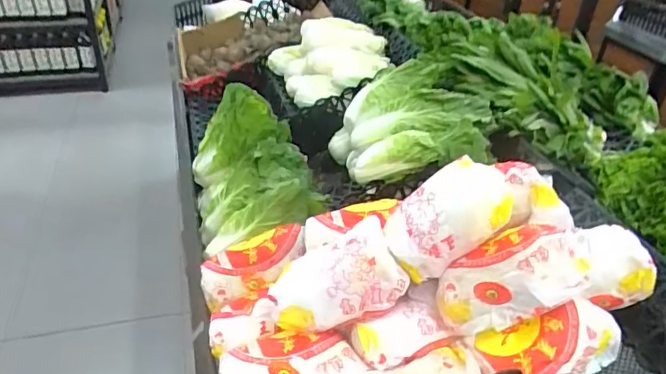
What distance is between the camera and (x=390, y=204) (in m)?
0.82

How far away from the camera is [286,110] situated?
1.32m

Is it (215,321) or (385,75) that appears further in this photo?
(385,75)

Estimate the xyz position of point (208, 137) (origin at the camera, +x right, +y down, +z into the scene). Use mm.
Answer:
(-261, -104, 1107)

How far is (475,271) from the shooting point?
66.9cm

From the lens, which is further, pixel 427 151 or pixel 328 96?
pixel 328 96

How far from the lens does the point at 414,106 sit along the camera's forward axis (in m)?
1.06

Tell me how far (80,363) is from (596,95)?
184.4 centimetres

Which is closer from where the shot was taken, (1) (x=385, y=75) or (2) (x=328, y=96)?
(1) (x=385, y=75)

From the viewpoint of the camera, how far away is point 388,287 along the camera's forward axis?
68.5 cm

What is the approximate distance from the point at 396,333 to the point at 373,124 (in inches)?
18.58

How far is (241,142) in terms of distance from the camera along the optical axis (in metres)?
1.07

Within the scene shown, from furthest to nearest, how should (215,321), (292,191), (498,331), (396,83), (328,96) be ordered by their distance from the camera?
(328,96) > (396,83) > (292,191) > (215,321) > (498,331)

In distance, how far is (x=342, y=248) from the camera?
27.59 inches

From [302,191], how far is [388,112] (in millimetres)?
296

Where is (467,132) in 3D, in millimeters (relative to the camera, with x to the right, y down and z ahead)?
(230, -93, 907)

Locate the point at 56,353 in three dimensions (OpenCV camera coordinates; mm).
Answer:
(-965, 581, 1846)

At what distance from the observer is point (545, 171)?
37.42 inches

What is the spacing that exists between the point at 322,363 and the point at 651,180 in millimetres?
673

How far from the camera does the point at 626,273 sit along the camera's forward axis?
679 mm

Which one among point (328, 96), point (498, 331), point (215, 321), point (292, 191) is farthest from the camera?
point (328, 96)

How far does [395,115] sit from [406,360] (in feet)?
1.71

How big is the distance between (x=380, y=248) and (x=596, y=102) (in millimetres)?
1028
